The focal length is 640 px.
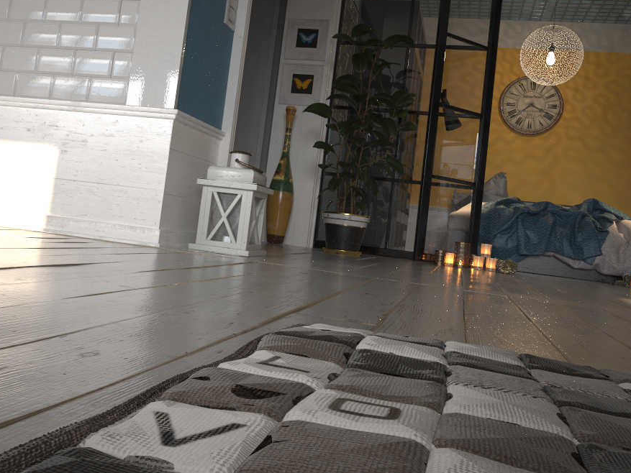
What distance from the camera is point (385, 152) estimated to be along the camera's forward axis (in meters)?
5.30

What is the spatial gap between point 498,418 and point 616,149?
25.3 ft

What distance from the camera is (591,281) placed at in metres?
5.29

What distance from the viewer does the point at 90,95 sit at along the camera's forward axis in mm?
2772

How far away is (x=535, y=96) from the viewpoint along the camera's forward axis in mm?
7538

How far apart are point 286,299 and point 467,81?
404 centimetres

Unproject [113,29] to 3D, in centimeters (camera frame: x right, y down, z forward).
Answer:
(-90, -92, 275)

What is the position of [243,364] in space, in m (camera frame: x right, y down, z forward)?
(-0.07, 0.12, 0.59)

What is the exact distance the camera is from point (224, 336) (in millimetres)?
878

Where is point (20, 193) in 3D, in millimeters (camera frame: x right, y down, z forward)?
(-1345, -198, 2868)

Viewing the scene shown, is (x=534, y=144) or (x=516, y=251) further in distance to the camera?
(x=534, y=144)

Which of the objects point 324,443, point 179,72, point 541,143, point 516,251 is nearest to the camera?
point 324,443

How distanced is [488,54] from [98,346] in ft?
16.1

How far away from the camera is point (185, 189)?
2927 millimetres

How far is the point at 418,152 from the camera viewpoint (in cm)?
524

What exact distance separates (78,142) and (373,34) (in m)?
3.24

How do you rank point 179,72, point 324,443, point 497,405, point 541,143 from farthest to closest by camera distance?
1. point 541,143
2. point 179,72
3. point 497,405
4. point 324,443

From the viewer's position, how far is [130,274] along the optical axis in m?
1.50

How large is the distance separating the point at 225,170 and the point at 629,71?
626 cm

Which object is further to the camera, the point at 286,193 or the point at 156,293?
the point at 286,193

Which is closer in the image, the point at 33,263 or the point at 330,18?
the point at 33,263

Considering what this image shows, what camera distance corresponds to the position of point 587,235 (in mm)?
5319

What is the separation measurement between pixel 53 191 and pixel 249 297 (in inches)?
73.5
